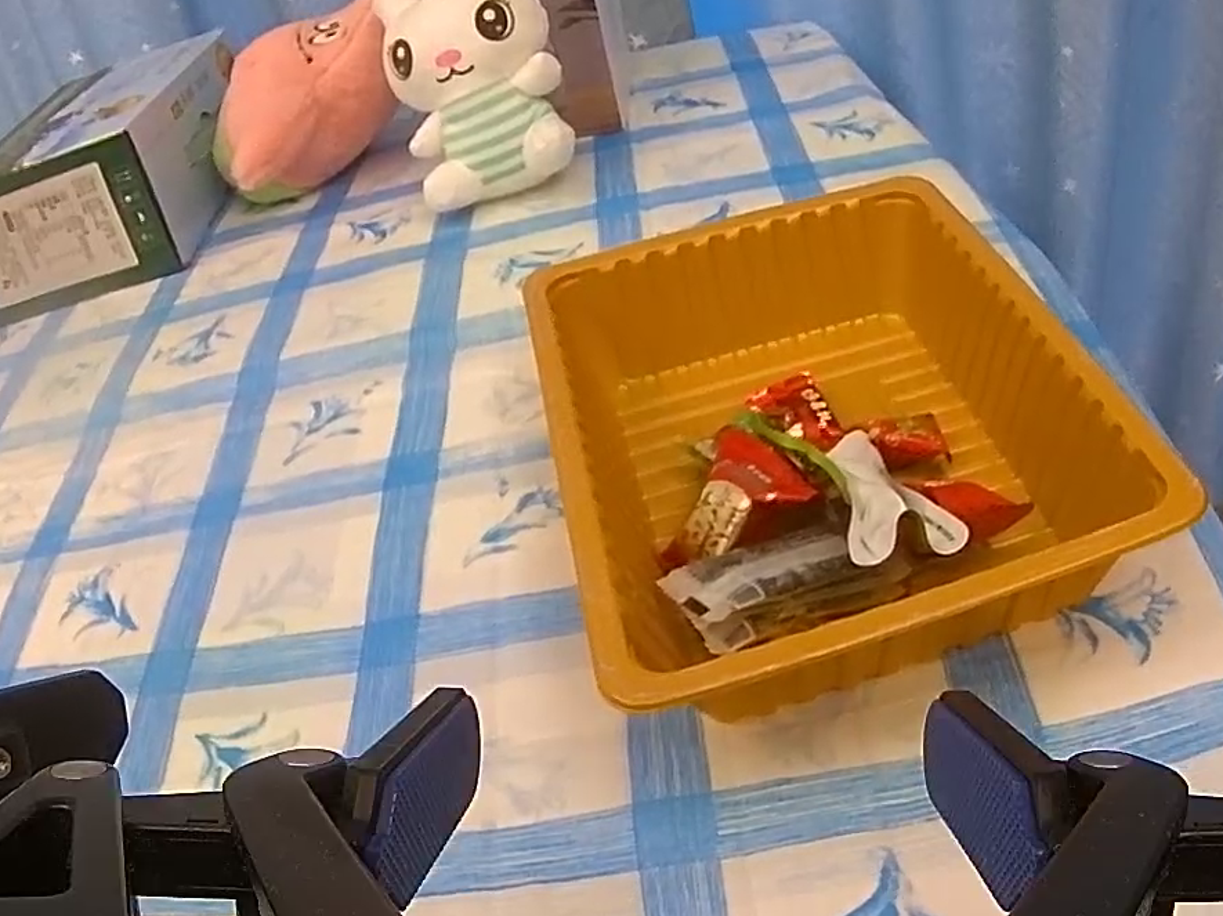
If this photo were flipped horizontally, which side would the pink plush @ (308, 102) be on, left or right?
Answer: right
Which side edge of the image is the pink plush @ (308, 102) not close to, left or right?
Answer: right
